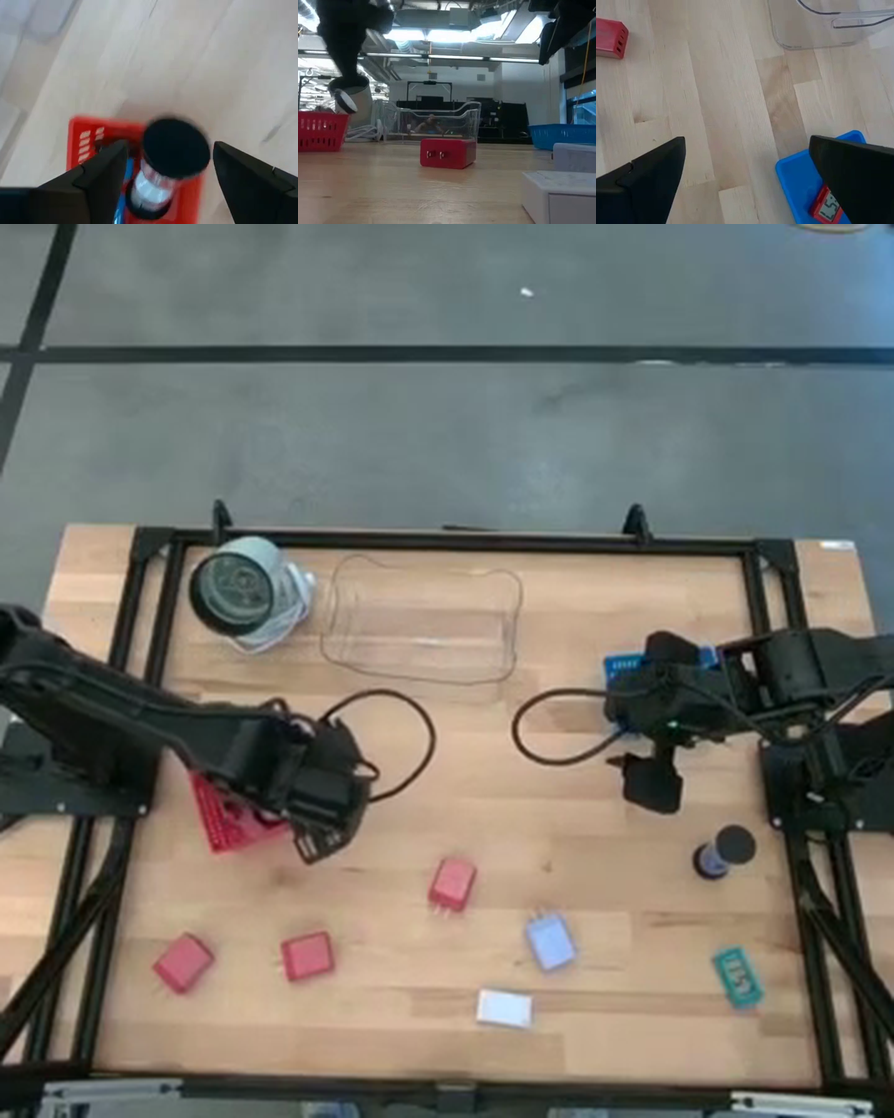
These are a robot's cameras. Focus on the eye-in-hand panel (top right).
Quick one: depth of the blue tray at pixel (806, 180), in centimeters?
28.9 centimeters.
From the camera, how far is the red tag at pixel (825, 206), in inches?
10.8 inches.
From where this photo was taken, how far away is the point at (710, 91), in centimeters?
28.9 centimeters.
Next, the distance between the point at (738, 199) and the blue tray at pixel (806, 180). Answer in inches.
3.8 inches.
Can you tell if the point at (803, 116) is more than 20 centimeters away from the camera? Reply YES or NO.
YES.
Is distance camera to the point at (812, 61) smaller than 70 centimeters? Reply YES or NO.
YES.
